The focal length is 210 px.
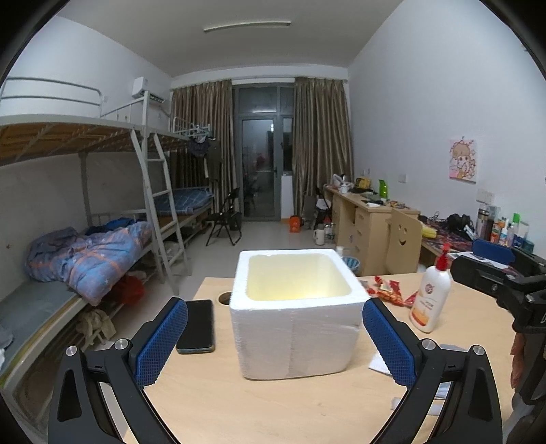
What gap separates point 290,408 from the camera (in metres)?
0.233

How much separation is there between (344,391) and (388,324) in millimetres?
276

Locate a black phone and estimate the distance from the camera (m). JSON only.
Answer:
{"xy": [196, 326], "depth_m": 0.391}

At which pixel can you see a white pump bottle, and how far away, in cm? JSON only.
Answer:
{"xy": [432, 301], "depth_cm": 32.7}

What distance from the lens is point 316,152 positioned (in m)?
3.408

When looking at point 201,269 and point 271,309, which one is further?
point 201,269

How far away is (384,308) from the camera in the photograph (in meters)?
0.091

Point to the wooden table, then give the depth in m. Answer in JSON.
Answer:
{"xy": [239, 403], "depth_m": 0.241}

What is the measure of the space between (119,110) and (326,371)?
10.909 ft

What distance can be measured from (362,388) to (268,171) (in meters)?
3.757

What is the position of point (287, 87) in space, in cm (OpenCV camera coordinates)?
(23.4, -278.2, 317.9)

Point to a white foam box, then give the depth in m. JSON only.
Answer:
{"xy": [293, 328], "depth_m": 0.244}

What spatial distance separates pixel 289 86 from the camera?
3135 millimetres

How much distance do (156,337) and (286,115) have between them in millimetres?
4016

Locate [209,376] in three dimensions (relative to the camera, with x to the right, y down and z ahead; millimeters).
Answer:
(-111, 234, 287)

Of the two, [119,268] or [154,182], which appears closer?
[119,268]

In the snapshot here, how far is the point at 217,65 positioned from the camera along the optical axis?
282.6 cm

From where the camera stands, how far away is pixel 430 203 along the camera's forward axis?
144.3 centimetres

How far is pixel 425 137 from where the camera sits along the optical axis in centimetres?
137.1

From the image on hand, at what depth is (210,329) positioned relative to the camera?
0.387 m

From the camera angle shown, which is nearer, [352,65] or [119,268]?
[119,268]
